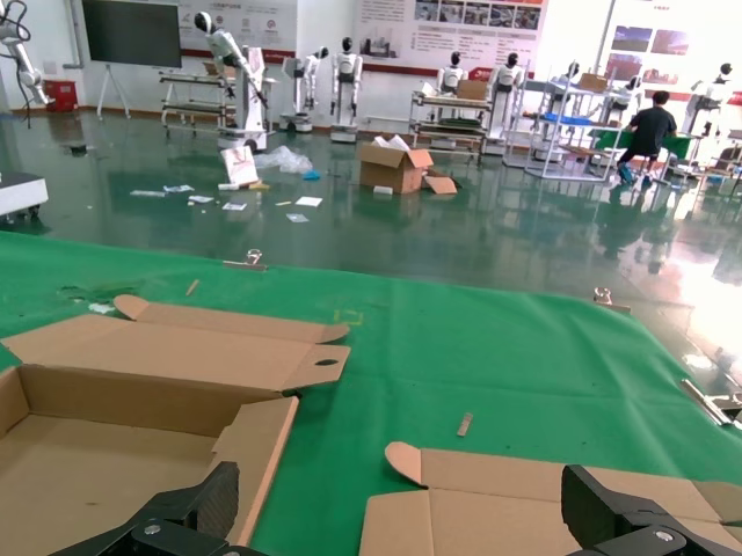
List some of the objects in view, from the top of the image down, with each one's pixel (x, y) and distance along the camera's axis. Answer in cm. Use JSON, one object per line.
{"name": "black display screen", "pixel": [117, 31], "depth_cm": 580.6}
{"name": "white humanoid robot", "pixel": [347, 65], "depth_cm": 585.3}
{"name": "white humanoid robot", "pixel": [304, 73], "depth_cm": 607.1}
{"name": "white humanoid robot", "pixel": [504, 81], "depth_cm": 541.5}
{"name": "brown cardboard box", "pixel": [590, 82], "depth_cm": 502.7}
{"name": "brown cardboard box", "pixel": [468, 89], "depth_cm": 569.9}
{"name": "red box", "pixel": [63, 93], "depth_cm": 590.1}
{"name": "white humanoid robot", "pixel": [711, 97], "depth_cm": 487.9}
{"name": "white humanoid robot", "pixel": [626, 102], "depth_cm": 504.2}
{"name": "white humanoid robot", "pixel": [249, 130], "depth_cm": 525.8}
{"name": "clear plastic bag", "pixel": [283, 158], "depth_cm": 476.7}
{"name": "small cardboard scrap", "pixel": [239, 162], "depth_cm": 389.0}
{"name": "brown cardboard box", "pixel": [397, 169], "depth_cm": 414.2}
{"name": "small cardboard scrap", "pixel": [439, 185], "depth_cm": 444.1}
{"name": "metal binder clip", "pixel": [252, 262], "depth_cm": 82.4}
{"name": "open cardboard box", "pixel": [100, 416], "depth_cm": 40.8}
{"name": "brown cardboard box", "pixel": [470, 504], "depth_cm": 35.1}

